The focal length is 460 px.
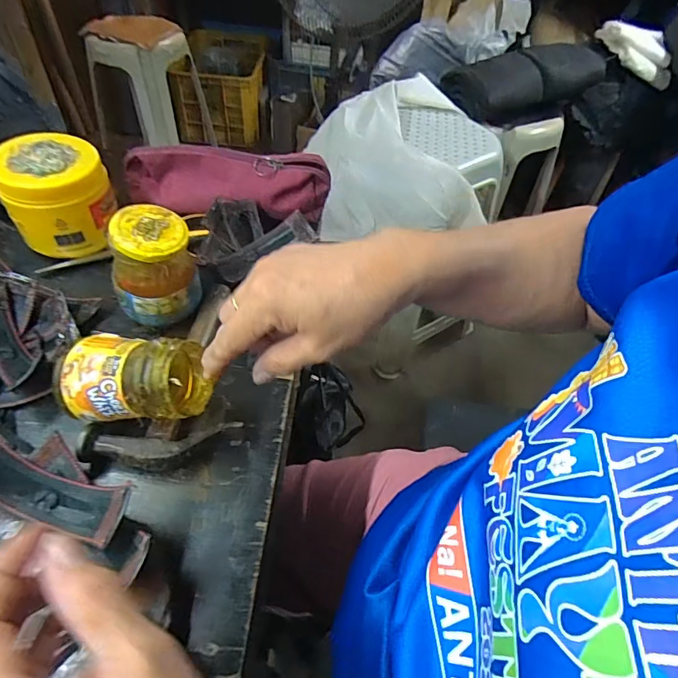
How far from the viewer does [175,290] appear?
39.8cm

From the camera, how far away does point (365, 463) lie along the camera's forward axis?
21.19 inches

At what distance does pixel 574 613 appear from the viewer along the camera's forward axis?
6.68 inches

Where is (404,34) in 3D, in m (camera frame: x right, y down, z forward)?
(0.192, -0.894, 1.363)

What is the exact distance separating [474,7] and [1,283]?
5.221 ft

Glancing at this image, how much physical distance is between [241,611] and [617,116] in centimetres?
157.9

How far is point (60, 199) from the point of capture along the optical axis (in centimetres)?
43.2

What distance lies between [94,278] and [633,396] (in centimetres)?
46.8

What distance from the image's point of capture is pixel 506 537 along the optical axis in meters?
0.21

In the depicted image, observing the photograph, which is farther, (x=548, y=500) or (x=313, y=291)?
(x=313, y=291)

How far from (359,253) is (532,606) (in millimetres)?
189

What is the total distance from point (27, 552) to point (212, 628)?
0.15 m

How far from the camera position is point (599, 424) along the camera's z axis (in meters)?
0.19

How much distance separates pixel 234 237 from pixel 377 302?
0.28 metres

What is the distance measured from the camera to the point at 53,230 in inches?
17.57

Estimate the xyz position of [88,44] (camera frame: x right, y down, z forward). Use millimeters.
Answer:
(-747, -878, 1385)

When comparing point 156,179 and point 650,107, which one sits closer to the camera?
point 156,179

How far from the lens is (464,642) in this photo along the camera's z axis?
0.23 m

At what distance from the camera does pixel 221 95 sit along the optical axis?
190.4 cm

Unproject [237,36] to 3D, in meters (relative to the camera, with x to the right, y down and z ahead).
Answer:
(-0.473, -1.417, 2.173)

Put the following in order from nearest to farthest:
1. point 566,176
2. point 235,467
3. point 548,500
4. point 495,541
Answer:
point 548,500 < point 495,541 < point 235,467 < point 566,176

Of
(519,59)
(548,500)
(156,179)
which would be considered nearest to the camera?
(548,500)

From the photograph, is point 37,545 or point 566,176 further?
point 566,176
